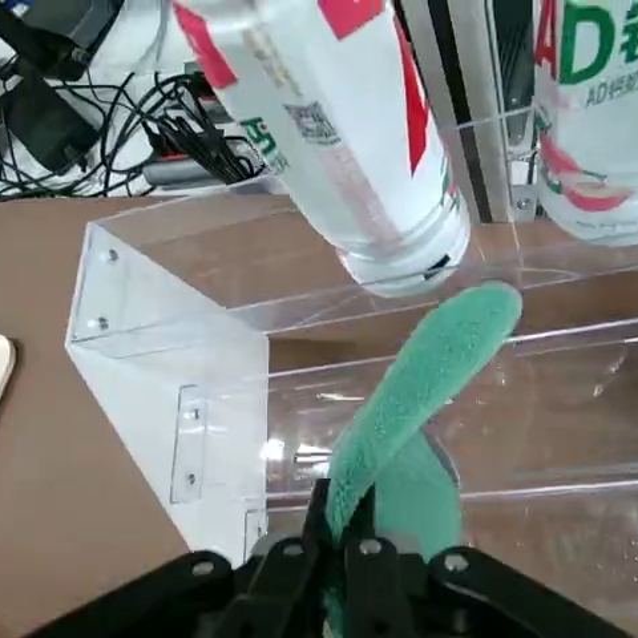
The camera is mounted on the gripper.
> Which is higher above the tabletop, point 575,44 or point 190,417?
Point 575,44
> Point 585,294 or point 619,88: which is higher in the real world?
Point 619,88
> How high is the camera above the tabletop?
Approx. 41.4cm
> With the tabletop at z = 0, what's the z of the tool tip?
Approx. 26.0cm
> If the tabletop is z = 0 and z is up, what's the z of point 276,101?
Approx. 32.0cm
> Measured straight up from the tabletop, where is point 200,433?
Approx. 10.4cm
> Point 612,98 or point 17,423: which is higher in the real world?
Point 612,98
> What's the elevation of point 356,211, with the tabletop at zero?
Approx. 26.9cm
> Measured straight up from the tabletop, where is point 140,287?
Approx. 17.7cm
